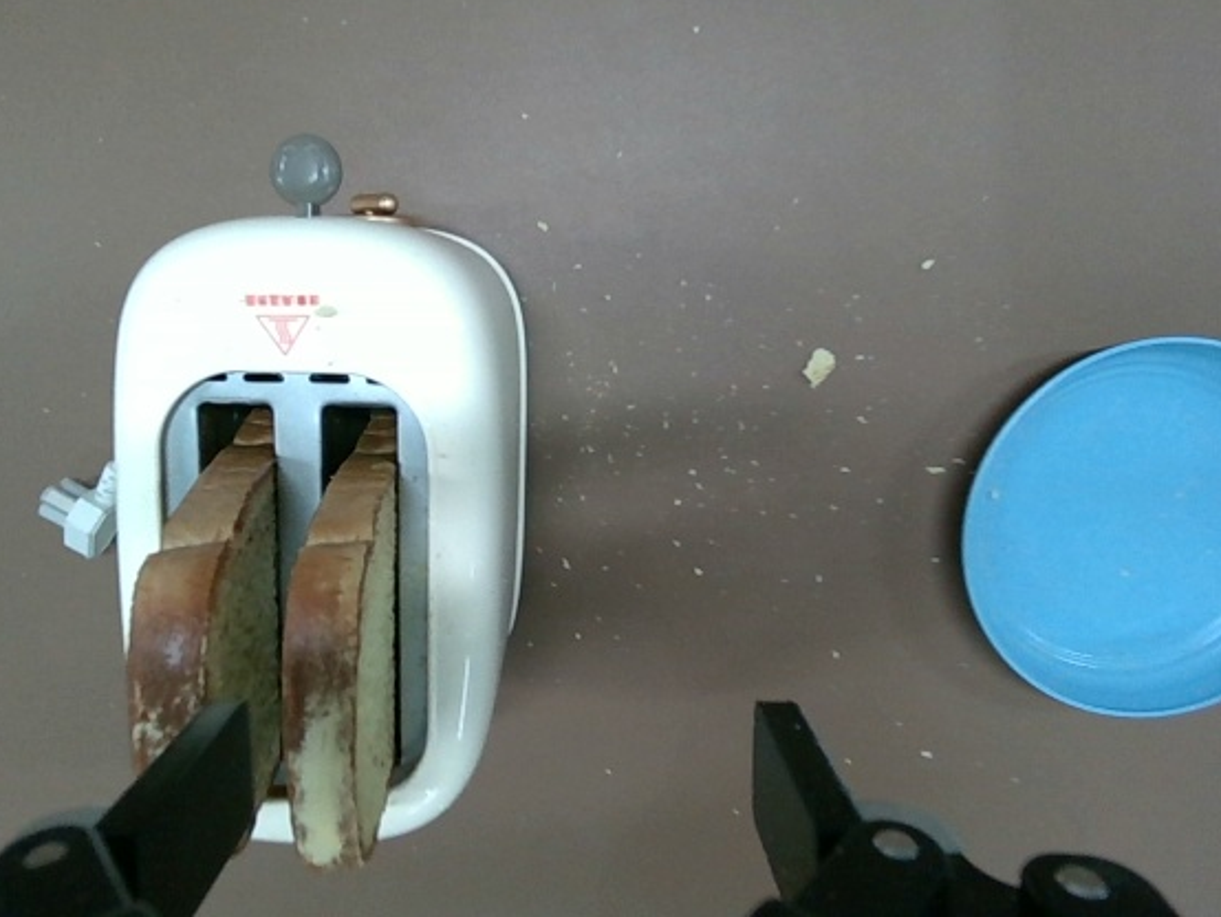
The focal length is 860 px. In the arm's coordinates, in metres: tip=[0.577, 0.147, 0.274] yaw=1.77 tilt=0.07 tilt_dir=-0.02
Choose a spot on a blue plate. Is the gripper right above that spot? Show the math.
Blue plate: at (1125, 532)
Going straight down, the gripper lands at: (547, 431)
Offset right in the image ≈ 0.304 m
Offset up in the image ≈ -0.058 m
Image right, in the arm's axes = (cos(yaw), sin(yaw)) = (cos(1.77), sin(1.77)) = (-0.198, 0.980)
Image up, in the arm's axes = (-sin(yaw), cos(yaw)) = (-0.980, -0.198)
Move = offset right * image right + offset up * image up = 0.304 * (-0.198, 0.980) + (-0.058) * (-0.980, -0.198) = (-0.003, 0.309) m
Target = tip + move = (0.577, 0.147) + (-0.003, 0.309) = (0.574, 0.456) m
Distance to move = sqrt((-0.003)^2 + 0.309^2) = 0.309 m
Lined up (within 0.02 m)? 0.309 >= 0.02, so no
